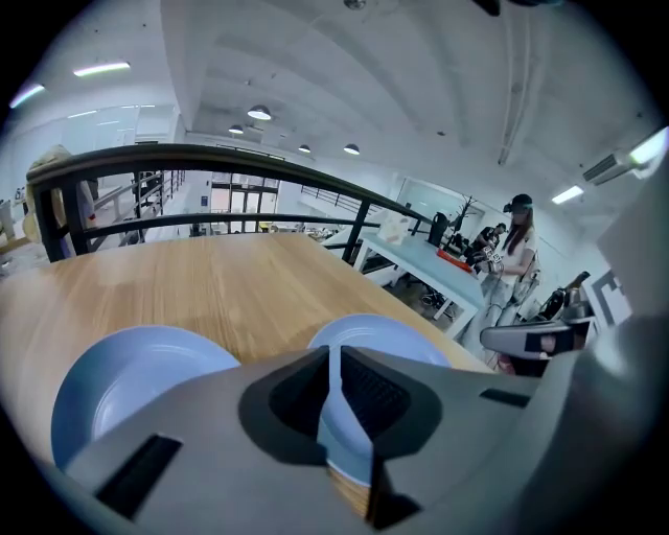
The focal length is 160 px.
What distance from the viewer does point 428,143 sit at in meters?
3.481

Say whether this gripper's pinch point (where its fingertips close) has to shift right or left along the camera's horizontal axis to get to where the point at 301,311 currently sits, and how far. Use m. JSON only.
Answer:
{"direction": "left", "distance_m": 0.068}

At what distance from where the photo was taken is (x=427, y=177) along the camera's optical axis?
3928 mm

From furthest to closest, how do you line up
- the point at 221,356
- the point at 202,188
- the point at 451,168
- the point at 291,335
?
the point at 202,188 > the point at 451,168 > the point at 291,335 > the point at 221,356

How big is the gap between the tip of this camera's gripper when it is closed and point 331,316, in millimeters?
182

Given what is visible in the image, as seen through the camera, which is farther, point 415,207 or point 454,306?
point 415,207

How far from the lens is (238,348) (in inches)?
7.08

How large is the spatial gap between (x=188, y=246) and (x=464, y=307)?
1.077 meters

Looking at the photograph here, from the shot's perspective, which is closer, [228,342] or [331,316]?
[228,342]

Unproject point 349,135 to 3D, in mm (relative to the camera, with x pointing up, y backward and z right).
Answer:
(4965, -4764, 554)

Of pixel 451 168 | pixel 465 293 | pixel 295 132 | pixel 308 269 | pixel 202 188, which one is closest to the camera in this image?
pixel 308 269

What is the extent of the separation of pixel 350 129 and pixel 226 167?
20.263ft

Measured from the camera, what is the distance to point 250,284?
0.291 meters

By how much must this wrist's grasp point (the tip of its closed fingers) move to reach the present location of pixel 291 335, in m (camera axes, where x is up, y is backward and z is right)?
(-0.050, -0.117, -0.075)

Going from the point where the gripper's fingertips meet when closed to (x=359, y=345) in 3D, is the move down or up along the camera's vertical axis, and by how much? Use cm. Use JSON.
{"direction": "down", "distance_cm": 7.1}

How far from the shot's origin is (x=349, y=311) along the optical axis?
313 mm

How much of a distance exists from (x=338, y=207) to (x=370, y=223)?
5391 mm

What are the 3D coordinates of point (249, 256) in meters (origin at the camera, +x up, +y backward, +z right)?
(0.032, -0.372, -0.218)

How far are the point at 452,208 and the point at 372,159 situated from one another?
3136mm

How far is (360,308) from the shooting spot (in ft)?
1.087

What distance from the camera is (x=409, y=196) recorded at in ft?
16.366

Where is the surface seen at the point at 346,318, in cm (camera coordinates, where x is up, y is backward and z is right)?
(-7.9, -24.6, 1.9)

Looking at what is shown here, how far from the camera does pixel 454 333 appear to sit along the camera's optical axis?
669 millimetres

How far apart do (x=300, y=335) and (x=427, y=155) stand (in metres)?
5.631

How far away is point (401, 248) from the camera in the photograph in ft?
3.086

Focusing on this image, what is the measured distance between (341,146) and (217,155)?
256.72 inches
